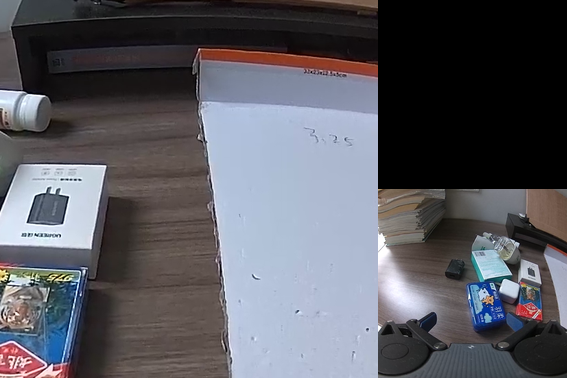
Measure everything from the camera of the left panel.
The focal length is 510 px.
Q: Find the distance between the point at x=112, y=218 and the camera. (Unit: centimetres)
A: around 30.5 cm
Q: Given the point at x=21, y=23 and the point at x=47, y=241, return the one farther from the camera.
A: the point at x=21, y=23
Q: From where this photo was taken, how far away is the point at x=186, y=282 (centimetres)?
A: around 26.9 cm
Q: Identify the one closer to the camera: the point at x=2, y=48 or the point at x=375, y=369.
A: the point at x=375, y=369
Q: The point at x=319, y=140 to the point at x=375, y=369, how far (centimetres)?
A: around 20.0 cm
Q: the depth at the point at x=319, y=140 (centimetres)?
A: around 38.7 cm
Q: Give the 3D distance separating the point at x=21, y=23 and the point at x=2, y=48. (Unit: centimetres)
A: around 16.9 cm
